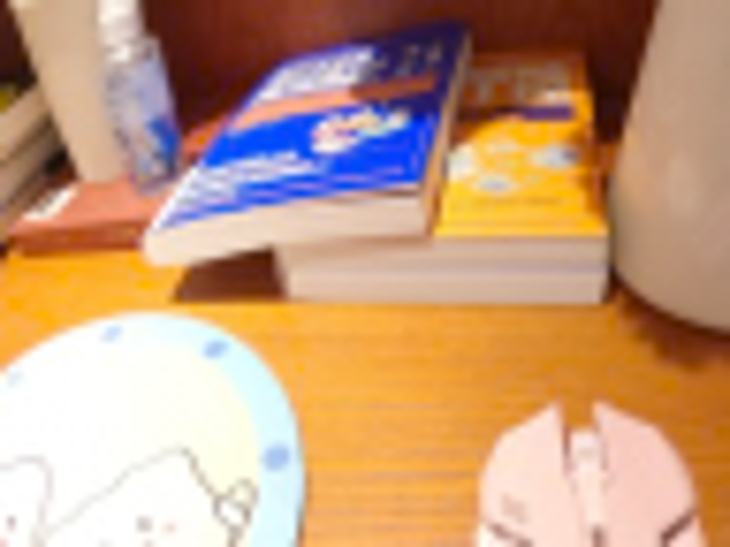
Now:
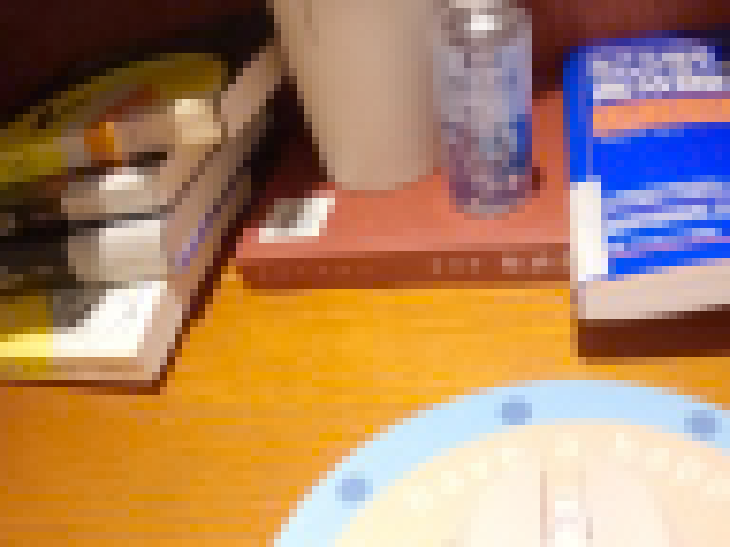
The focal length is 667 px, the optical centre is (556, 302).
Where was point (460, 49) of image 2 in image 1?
[107, 74]
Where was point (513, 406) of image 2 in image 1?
[112, 331]
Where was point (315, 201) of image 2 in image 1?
[65, 191]
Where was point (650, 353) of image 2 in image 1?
[222, 295]
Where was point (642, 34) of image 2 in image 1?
[331, 44]
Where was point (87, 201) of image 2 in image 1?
out of view
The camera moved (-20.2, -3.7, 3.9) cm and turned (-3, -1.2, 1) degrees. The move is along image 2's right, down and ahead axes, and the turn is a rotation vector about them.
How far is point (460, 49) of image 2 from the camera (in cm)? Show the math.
Match in image 1: (107, 74)
Lens distortion: too large to triangulate
Estimated depth ≈ 24.3 cm
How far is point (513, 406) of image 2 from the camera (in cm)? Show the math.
Match in image 1: (112, 331)
Lens distortion: too large to triangulate
Estimated depth ≈ 24.9 cm
